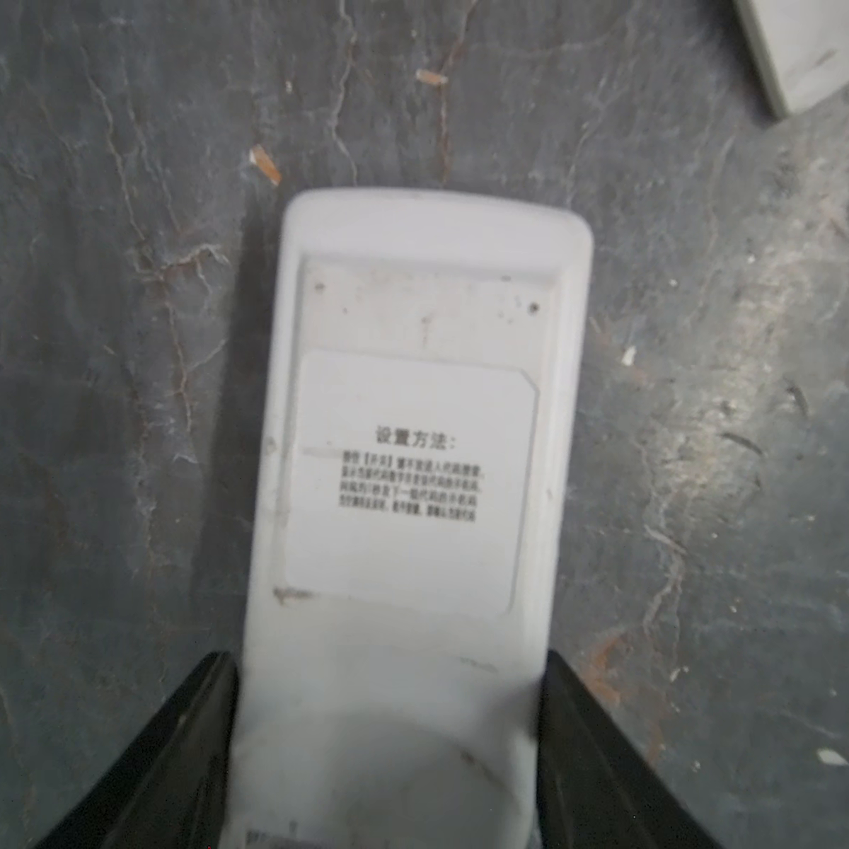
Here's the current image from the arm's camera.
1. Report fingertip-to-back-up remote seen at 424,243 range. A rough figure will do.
Approximately 79 millimetres
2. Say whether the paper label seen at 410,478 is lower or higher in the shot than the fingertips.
Higher
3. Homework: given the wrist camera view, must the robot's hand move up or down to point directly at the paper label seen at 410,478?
Up
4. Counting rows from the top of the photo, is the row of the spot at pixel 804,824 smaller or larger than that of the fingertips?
Larger
